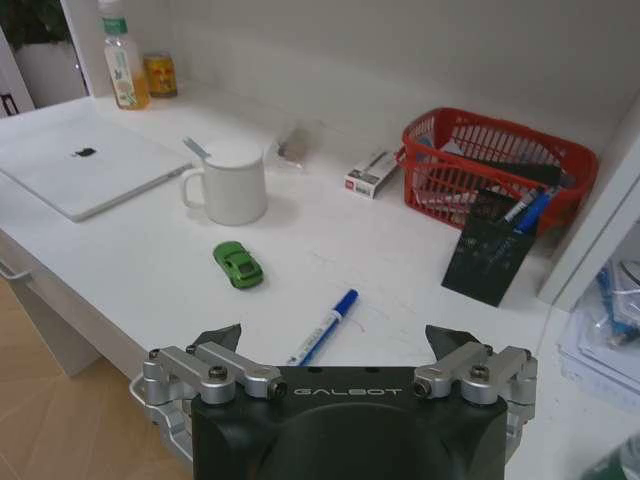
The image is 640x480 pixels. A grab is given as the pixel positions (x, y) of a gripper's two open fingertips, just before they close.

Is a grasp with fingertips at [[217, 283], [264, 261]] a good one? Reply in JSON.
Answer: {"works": true}

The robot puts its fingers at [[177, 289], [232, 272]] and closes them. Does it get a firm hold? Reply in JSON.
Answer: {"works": false, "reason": "finger_hits_object"}

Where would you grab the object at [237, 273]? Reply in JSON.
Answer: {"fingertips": [[215, 274], [258, 257]]}

